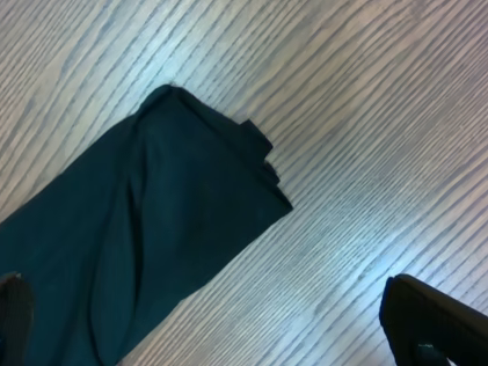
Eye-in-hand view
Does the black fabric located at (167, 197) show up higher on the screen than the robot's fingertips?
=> Yes.
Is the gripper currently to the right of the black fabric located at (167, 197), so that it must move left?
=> Yes.
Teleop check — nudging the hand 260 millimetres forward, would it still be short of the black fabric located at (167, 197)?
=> No.
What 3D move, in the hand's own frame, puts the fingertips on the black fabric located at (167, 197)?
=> Left 31 millimetres, down 78 millimetres and forward 178 millimetres.
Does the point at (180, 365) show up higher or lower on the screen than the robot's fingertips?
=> Lower.
